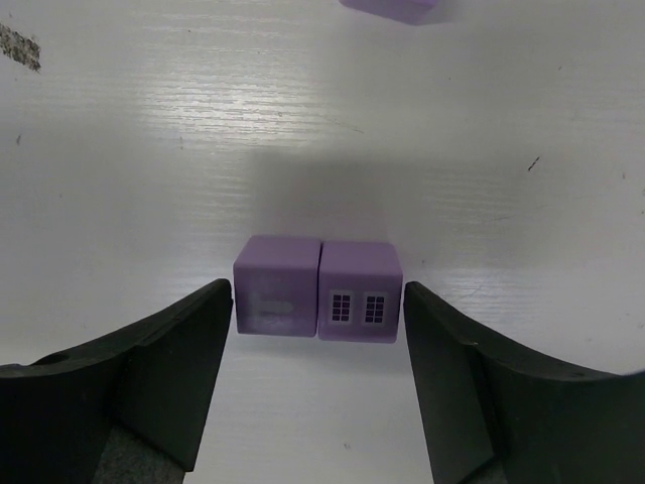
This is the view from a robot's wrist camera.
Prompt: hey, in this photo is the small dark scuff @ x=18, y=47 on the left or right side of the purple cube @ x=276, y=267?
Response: left

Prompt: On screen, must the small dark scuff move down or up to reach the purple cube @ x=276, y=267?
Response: down

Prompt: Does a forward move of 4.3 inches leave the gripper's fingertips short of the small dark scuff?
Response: No.

